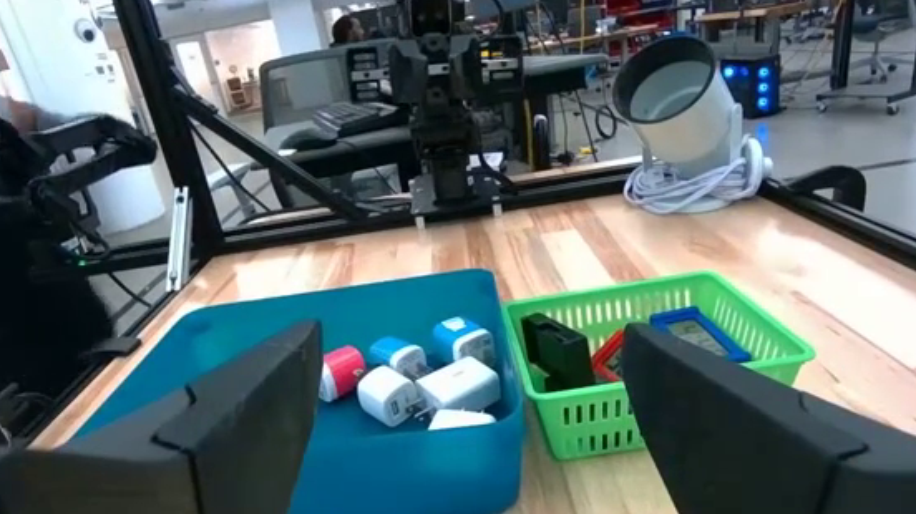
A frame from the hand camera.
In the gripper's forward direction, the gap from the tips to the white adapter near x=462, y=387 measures 21 cm.
